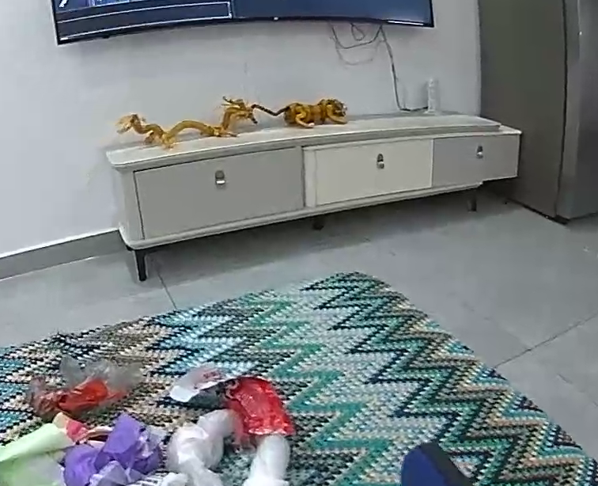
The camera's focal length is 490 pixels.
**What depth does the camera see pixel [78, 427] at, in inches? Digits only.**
10.8

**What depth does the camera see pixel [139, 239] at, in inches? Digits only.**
57.3

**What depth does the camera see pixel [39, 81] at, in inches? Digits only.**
54.3

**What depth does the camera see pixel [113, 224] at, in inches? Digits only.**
65.7

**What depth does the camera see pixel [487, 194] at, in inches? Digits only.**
93.7

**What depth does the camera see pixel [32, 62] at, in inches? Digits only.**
53.0

